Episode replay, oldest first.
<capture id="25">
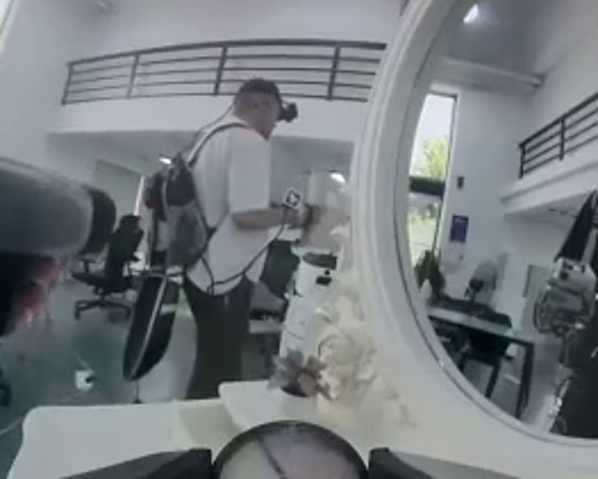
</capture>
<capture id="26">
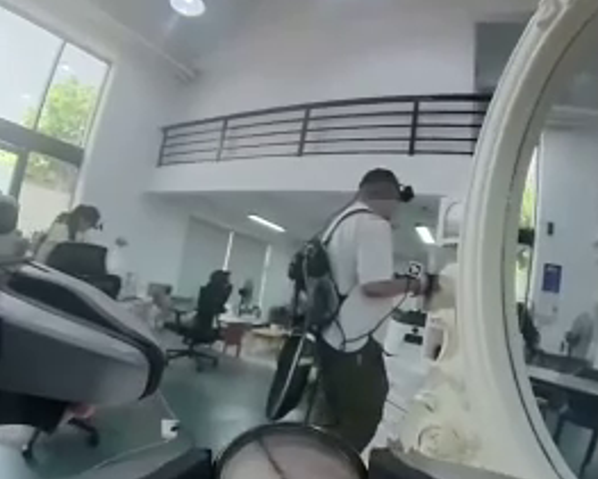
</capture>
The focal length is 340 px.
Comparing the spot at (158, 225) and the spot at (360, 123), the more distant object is the spot at (158, 225).
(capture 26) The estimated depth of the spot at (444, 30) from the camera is 161.8 inches.
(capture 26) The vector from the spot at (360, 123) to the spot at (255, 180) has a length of 63.7 inches.
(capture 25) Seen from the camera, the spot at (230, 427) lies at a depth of 18.4 inches.
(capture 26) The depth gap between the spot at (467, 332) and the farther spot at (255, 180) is 175.5 inches.
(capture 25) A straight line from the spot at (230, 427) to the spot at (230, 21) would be 199.5 inches long.
